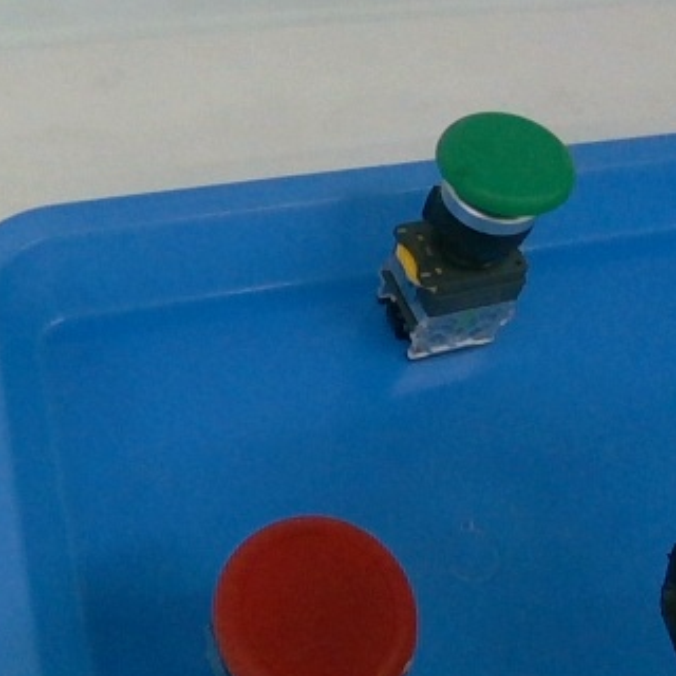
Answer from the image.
in-plane offset from the tool axis to the green button seen at (499, 170): right: 0.058 meters, up: 0.005 meters
L/R offset from the fingertips to the shallow blue tray: left: 0.057 meters
the red button seen at (315, 615) along-axis distance ahead of gripper: 0.039 meters
the green button seen at (499, 170) along-axis distance ahead of gripper: 0.152 meters
